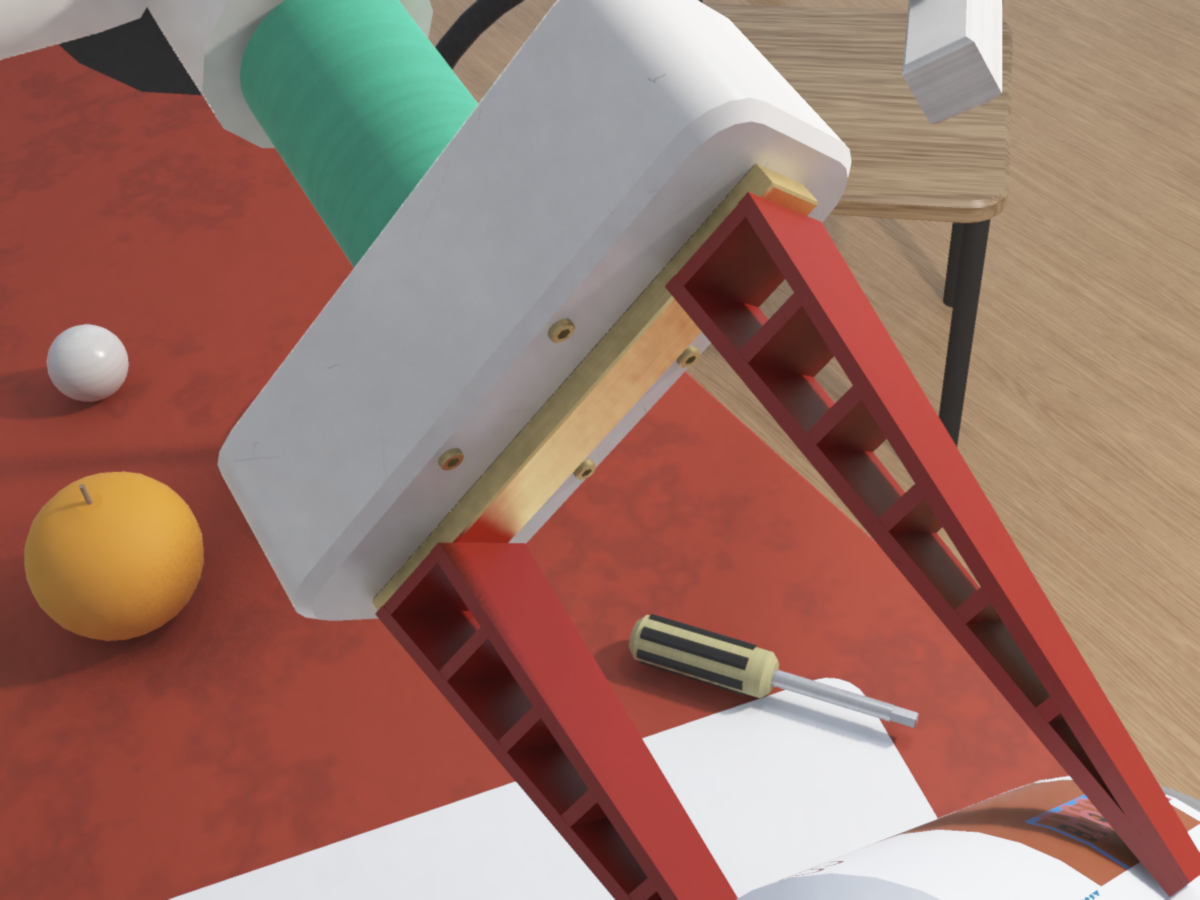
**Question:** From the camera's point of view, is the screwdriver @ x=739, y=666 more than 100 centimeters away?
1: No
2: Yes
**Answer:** 1

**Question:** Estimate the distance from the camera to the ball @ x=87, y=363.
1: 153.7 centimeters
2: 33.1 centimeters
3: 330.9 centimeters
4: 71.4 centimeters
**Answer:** 4

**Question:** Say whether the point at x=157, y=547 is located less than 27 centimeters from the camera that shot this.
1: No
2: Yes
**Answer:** 1

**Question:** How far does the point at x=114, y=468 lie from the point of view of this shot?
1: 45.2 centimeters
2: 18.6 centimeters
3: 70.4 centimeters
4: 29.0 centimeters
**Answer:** 3

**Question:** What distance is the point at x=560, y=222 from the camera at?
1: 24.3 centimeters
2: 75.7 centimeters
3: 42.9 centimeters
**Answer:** 1

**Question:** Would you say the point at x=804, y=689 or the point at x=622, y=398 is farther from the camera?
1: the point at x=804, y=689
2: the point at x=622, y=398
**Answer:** 1

